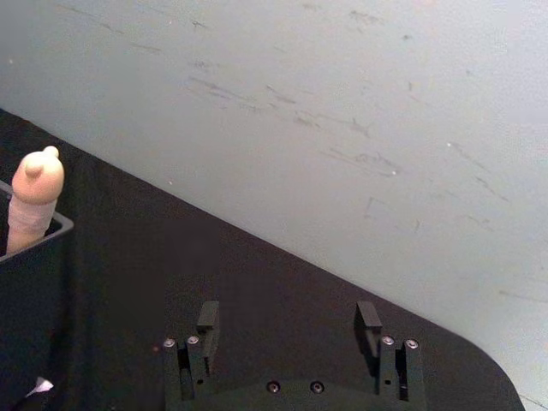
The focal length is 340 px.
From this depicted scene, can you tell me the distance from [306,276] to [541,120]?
0.288 m

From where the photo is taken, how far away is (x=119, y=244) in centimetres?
34.7

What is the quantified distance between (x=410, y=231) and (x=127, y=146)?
0.394m

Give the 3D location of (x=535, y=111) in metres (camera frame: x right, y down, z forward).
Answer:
(0.254, -0.091, 0.322)

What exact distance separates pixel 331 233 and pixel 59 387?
0.312 metres

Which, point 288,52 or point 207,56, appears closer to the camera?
point 288,52

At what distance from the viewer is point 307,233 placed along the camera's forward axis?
43.9 centimetres

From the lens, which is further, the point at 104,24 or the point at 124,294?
the point at 104,24

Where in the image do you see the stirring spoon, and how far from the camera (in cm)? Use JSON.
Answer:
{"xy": [34, 196], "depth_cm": 13.4}

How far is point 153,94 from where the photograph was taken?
1.430ft

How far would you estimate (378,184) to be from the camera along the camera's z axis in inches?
15.38

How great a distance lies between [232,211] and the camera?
0.461 meters

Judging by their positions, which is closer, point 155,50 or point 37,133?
point 155,50

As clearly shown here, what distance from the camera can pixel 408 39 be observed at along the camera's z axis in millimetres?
333

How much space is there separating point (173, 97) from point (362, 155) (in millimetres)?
247

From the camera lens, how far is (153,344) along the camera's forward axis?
0.268 meters

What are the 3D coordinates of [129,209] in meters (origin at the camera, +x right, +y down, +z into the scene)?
(-0.170, 0.004, 0.403)

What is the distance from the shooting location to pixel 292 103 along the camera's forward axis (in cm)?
38.8
